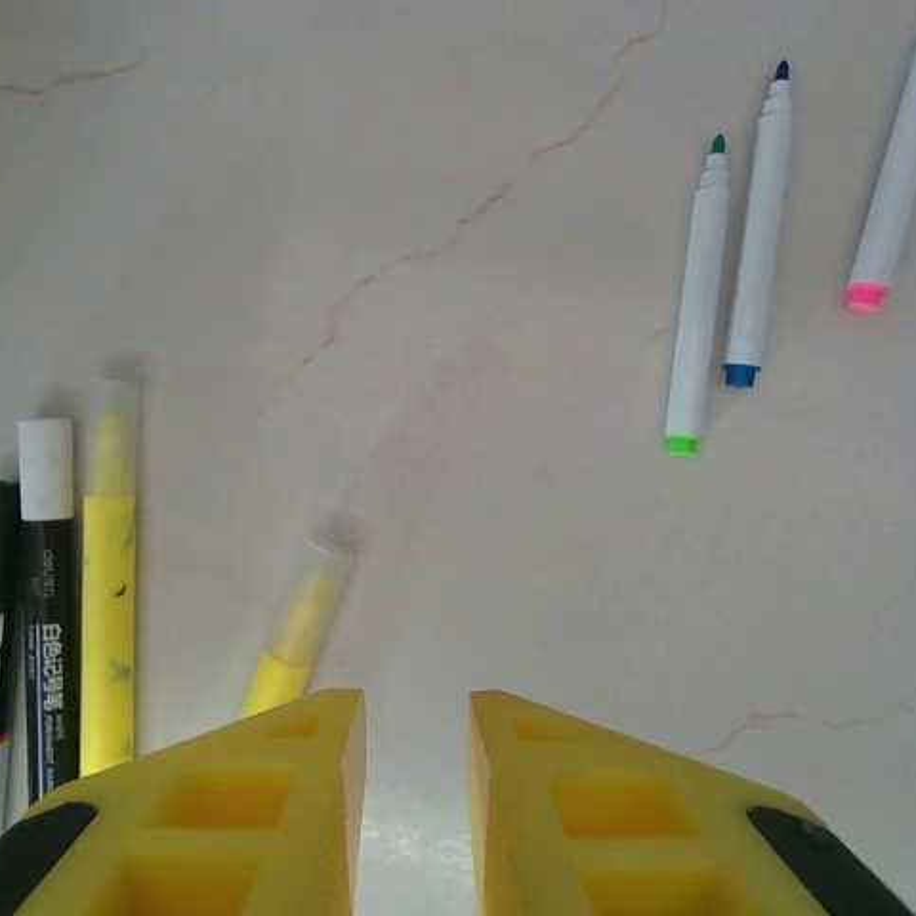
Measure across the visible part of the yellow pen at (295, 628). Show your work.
Actual size: about 1.5 cm
Opposite edges: (279, 622), (325, 641)
Size in pixels = sqrt((325 - 279)^2 + (641 - 622)^2) = 50 px
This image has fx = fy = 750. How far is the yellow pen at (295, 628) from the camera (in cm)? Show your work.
Distance = focal length * actual size / size in pixels = 750 * 1.5 / 50 = 22.5 cm
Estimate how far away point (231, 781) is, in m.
0.071
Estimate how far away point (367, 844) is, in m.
0.223
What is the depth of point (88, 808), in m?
0.063
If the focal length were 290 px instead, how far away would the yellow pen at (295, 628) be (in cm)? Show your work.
Distance = focal length * actual size / size in pixels = 290 * 1.5 / 50 = 8.7 cm
